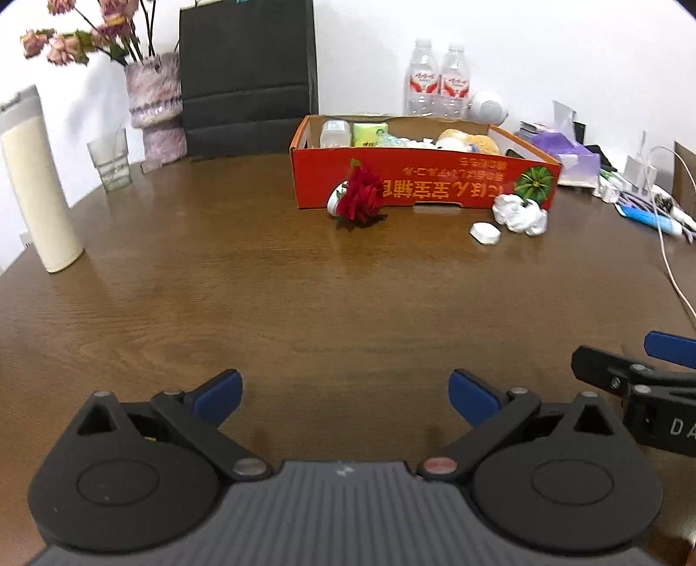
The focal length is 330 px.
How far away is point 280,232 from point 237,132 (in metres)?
0.342

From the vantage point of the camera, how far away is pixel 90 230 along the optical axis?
1.156 feet

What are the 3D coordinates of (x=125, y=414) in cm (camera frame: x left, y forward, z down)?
(6.1, 7.0, 3.4)

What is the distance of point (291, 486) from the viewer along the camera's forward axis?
0.174 ft

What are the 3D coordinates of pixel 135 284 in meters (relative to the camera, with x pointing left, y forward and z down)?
(0.193, 0.253, -0.007)

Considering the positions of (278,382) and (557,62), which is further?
(557,62)

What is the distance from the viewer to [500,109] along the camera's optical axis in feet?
1.682

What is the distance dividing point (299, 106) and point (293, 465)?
0.566 meters

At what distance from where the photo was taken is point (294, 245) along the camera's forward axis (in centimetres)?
29.3

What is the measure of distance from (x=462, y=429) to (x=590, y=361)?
0.265 ft

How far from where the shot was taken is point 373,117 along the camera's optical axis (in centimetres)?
48.0

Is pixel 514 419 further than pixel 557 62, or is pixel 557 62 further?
pixel 557 62

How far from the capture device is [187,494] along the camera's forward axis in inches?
1.82

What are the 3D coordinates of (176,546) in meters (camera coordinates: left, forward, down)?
(0.027, 0.034, 0.040)

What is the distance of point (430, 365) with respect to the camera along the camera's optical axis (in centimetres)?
19.0

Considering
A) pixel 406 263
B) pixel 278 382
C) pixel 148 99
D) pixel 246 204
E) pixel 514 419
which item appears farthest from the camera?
pixel 148 99

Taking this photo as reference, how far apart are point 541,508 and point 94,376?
25.4 cm

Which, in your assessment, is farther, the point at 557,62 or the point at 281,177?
the point at 557,62

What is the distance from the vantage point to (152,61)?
0.411 meters

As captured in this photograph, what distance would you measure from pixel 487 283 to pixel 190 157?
576 millimetres

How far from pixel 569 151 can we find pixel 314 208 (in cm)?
43.0

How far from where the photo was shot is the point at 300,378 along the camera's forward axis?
0.602 ft

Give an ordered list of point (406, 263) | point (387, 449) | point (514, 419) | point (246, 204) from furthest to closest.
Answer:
1. point (246, 204)
2. point (406, 263)
3. point (387, 449)
4. point (514, 419)
